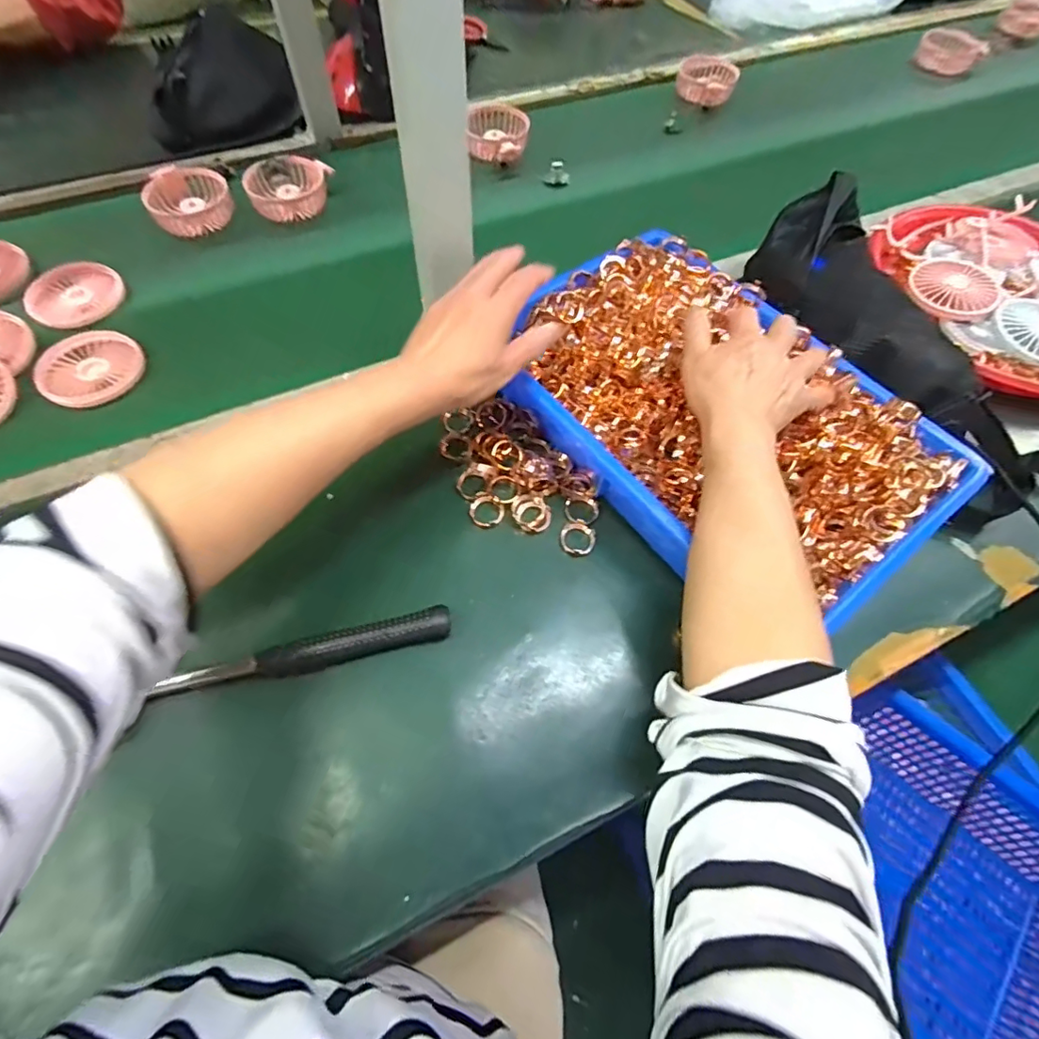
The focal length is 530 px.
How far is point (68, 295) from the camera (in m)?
0.545
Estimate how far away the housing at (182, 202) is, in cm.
62.8
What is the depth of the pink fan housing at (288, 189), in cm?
64.5
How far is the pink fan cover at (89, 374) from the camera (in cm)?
51.3
